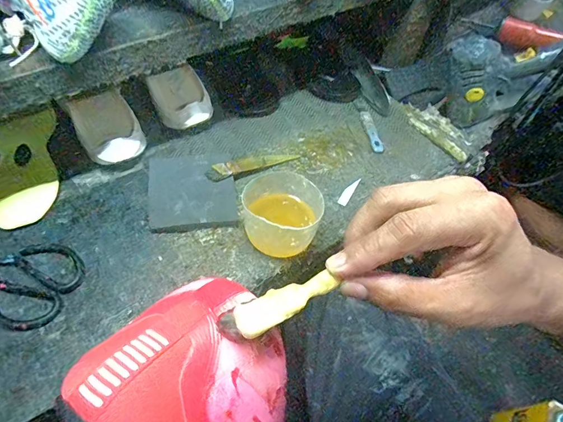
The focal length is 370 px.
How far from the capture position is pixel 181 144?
578 millimetres

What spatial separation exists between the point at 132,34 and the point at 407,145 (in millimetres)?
433

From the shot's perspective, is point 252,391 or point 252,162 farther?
point 252,162

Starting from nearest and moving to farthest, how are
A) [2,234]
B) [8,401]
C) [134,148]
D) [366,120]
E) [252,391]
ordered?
1. [252,391]
2. [8,401]
3. [2,234]
4. [134,148]
5. [366,120]

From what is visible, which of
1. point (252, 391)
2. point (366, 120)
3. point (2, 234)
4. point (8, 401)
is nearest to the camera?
point (252, 391)

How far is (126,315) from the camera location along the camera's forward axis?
43.1 centimetres

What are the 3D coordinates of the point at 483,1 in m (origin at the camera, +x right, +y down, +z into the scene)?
(0.310, -0.321, 0.567)

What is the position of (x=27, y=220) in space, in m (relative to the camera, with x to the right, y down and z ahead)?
(-0.337, 0.012, 0.489)

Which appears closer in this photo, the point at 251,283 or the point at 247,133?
the point at 251,283

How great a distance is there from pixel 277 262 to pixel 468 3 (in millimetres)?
507

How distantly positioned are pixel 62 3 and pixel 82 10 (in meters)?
0.02

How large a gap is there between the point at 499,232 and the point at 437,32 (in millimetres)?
561

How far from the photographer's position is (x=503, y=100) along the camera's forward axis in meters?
0.66

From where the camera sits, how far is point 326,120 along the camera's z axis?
0.63 metres

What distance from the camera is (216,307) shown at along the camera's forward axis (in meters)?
0.17

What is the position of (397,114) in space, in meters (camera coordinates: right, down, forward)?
(0.208, -0.175, 0.665)

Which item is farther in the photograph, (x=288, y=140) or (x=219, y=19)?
(x=288, y=140)

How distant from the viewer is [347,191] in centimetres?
54.1

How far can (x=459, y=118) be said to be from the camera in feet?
2.22

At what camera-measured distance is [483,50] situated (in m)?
0.60

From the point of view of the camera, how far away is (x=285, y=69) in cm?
67.5

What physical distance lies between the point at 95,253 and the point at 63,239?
48 mm

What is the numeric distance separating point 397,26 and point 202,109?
38.2 centimetres
